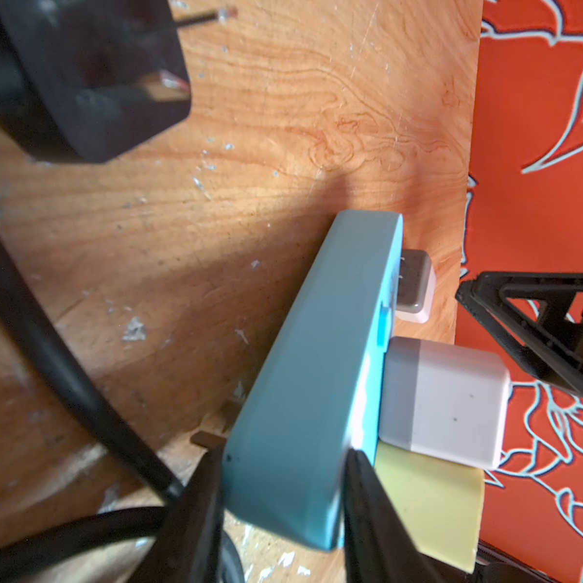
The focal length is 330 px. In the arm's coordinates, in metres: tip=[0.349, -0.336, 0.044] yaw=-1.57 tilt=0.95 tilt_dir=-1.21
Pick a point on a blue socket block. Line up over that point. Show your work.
Blue socket block: at (308, 416)
Going straight down, the gripper lands at: (209, 428)
Gap right in the image ≈ 0.001 m
Gap up in the image ≈ 0.018 m
Image right, in the arm's axes = (cos(yaw), sin(yaw)) = (cos(-1.57), sin(-1.57)) = (0.001, -1.000)
Image up, in the arm's axes = (-sin(yaw), cos(yaw)) = (1.000, 0.001)
Move = gap right × image right + gap up × image up = 0.001 × (0.001, -1.000) + 0.018 × (1.000, 0.001) = (0.018, -0.001) m
New position = tip + move = (0.349, -0.336) + (0.018, -0.001) = (0.367, -0.337) m
Distance to move = √(0.018² + (-0.001)²) = 0.018 m
Lined up before moving (within 0.02 m)? 0.018 < 0.02, so yes
